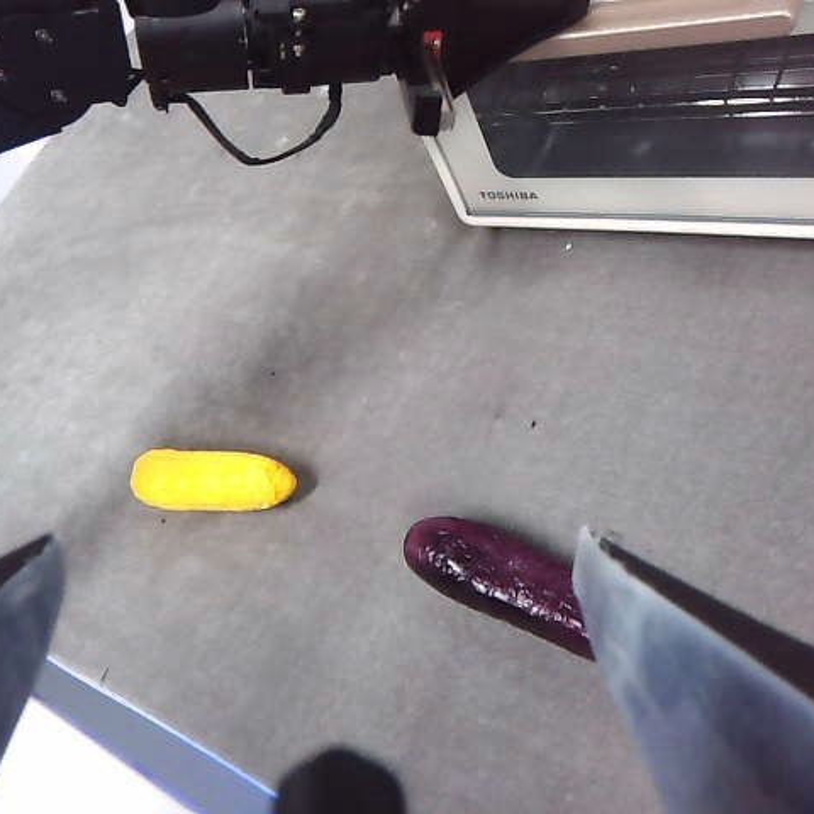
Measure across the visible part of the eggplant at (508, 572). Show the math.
Actual size ≈ 4.5 cm
Opposite edges: (490, 615), (525, 537)
Size in pixels = √((525 - 490)² + (615 - 537)²) = 85 px
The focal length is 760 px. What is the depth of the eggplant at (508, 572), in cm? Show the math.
Distance from the camera = focal length · actual size / size in pixels = 760 · 4.5 / 85 = 40.2 cm
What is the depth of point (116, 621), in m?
0.540
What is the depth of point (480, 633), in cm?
42.2
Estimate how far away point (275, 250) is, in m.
0.676
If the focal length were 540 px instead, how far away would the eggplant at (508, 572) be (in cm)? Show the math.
Distance from the camera = focal length · actual size / size in pixels = 540 · 4.5 / 85 = 28.6 cm
